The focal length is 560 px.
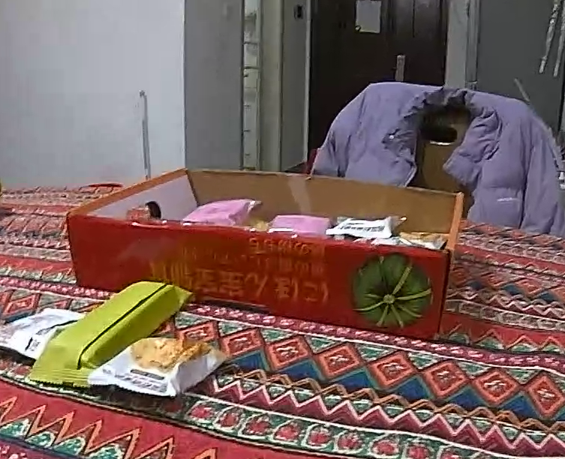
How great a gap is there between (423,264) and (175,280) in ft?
0.654

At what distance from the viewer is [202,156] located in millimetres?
3308

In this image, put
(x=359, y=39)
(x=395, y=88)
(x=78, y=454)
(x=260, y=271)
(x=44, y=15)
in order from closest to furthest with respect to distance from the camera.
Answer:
(x=78, y=454) < (x=260, y=271) < (x=395, y=88) < (x=44, y=15) < (x=359, y=39)

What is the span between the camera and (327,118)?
504.4cm

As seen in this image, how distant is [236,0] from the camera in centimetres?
349.9

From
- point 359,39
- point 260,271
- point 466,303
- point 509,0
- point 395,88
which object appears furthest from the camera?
point 359,39

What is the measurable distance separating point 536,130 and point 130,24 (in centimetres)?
242.0

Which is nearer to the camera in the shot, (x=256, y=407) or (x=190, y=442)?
(x=190, y=442)

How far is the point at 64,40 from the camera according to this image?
121.76 inches

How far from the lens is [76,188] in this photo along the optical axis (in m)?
0.922

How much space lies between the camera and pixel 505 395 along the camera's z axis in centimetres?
32.4

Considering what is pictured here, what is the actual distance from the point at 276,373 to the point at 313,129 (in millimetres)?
4902

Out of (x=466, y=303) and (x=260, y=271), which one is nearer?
(x=260, y=271)

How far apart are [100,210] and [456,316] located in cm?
33.8

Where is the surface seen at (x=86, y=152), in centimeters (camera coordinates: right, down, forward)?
(-117.1, -51.5, 325.7)

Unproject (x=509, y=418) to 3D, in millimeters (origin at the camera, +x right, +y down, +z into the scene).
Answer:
(138, 107, 301)

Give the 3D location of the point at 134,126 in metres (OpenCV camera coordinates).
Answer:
(-0.833, -0.624, 3.124)

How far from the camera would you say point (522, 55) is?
9.151 ft

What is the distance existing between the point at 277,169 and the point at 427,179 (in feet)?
11.011

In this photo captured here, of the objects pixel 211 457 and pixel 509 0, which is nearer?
pixel 211 457

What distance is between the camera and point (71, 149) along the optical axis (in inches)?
129.38

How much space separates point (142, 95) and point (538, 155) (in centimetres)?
235.7

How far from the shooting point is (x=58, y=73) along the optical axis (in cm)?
316.3
